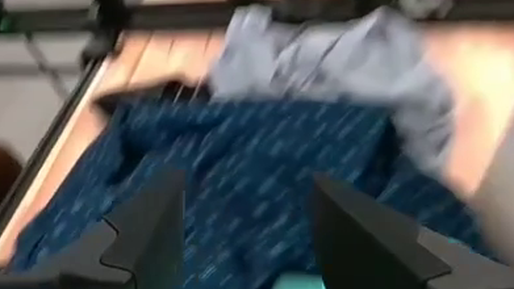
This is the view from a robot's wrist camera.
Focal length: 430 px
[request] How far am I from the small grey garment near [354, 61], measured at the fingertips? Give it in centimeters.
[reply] Distance is 30.8 cm.
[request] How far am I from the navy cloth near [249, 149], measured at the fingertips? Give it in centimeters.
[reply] Distance is 16.3 cm.
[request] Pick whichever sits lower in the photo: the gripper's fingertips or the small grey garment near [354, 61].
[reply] The gripper's fingertips are lower in the photo.
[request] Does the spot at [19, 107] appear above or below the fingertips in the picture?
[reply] In the picture, the spot at [19, 107] is above the fingertips.
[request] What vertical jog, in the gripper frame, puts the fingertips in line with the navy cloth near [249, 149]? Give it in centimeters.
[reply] The TCP, moving up or down in the tool frame to center on the navy cloth near [249, 149], needs to go 6.1 cm down.
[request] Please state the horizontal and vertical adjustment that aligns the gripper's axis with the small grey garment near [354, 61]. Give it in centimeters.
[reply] The gripper should go 12.1 cm right and 3.5 cm down.
